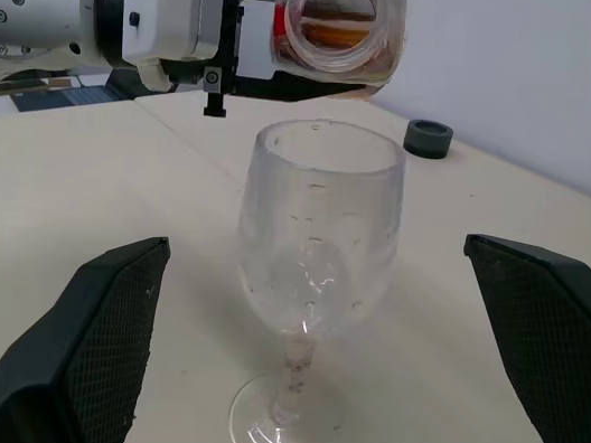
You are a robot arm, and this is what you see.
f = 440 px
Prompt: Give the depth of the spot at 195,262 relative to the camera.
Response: 0.365 m

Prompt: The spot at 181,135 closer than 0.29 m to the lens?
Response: no

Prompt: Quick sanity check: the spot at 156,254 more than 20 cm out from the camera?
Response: no

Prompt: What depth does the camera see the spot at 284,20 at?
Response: 0.169 m

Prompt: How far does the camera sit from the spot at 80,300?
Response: 0.067 m

